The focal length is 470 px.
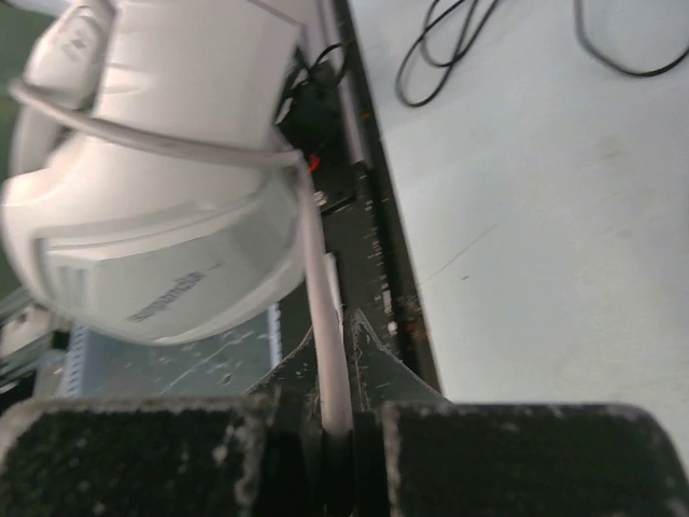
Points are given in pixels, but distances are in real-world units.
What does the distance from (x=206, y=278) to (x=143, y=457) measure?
111 mm

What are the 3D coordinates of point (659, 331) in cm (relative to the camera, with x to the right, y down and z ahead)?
(19.0, 4.4, 27.7)

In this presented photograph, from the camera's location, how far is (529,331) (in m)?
0.320

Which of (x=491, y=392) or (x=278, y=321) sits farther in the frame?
(x=278, y=321)

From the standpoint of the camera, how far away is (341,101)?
1.663 feet

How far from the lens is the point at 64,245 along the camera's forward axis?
0.428 ft

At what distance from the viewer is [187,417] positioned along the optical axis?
0.111ft

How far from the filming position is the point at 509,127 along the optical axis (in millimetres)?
382

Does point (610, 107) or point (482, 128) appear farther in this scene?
point (482, 128)

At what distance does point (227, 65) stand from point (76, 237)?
65mm

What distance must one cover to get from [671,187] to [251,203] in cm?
29.7

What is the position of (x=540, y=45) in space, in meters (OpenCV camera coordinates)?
(0.167, -0.181, 0.392)

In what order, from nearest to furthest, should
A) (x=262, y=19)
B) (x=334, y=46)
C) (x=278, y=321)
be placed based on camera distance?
(x=262, y=19), (x=278, y=321), (x=334, y=46)

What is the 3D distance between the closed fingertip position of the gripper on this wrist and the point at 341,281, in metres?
0.276

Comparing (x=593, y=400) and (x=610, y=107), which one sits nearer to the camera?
(x=593, y=400)

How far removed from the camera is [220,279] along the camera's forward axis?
141mm

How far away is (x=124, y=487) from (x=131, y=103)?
0.299ft

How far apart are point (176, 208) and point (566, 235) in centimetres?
29.0

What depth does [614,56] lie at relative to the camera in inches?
13.84

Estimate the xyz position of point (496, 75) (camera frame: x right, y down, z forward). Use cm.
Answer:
(13.4, -16.1, 40.7)

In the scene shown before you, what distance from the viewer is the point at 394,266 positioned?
0.404 meters

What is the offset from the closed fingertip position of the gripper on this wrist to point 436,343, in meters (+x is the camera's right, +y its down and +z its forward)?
(0.071, 0.047, 0.206)

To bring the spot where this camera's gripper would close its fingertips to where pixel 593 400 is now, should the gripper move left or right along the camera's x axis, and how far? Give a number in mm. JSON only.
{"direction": "right", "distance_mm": 155}

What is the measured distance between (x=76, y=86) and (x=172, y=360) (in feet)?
1.473

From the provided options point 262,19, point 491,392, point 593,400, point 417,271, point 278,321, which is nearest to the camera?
point 262,19

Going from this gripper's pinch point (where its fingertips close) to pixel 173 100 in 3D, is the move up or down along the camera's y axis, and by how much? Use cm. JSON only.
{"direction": "up", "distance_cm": 5.3}

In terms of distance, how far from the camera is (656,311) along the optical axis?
281 mm
